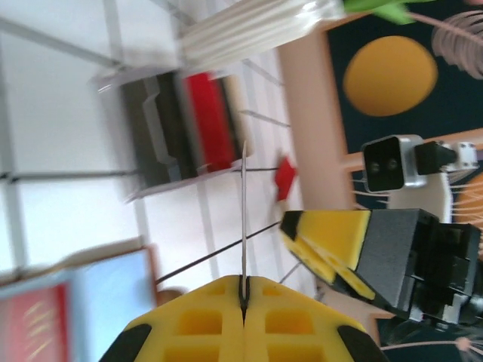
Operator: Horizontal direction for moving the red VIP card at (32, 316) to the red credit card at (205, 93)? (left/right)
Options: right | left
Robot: right
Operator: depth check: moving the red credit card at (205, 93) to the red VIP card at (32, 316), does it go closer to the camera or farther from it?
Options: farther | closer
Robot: closer
